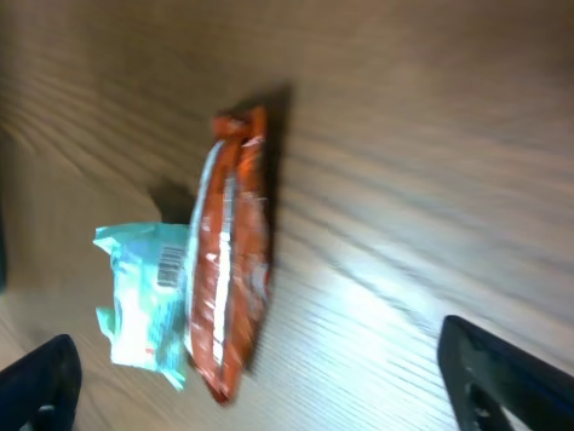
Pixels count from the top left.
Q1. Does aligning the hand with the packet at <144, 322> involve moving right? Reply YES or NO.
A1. NO.

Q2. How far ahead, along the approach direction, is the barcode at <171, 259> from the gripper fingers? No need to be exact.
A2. Around 5 inches.

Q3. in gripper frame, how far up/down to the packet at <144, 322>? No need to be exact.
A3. 3 inches down.

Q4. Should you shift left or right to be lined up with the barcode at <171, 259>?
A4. Left.

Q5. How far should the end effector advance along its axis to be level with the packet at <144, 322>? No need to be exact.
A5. Around 4 inches.

